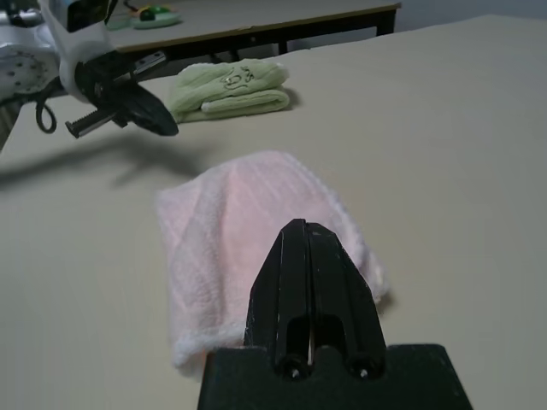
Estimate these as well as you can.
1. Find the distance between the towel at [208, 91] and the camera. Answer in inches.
18.6 in
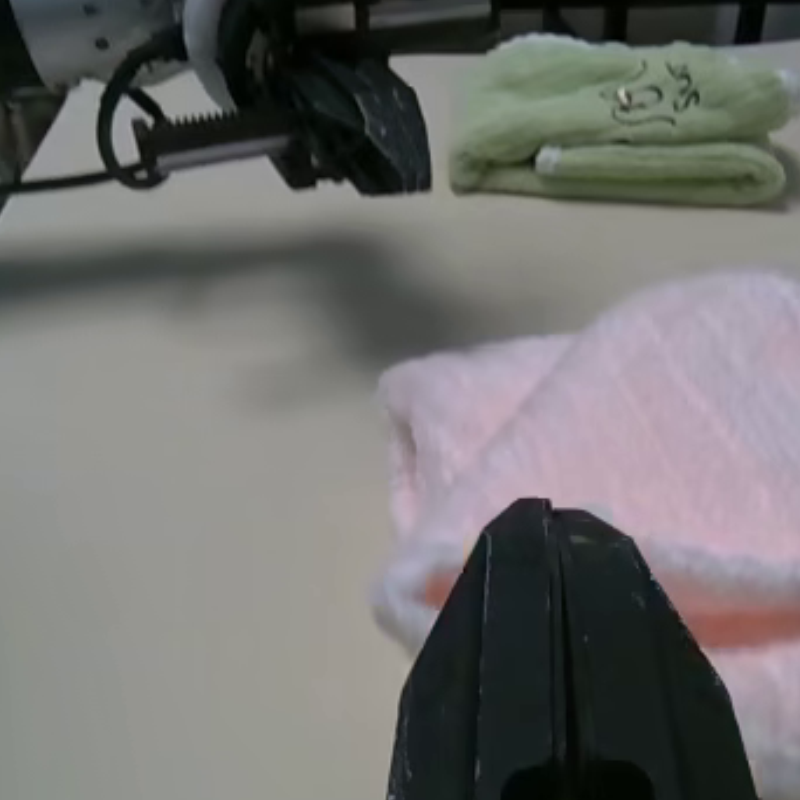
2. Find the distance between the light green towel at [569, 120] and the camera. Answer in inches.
18.5 in
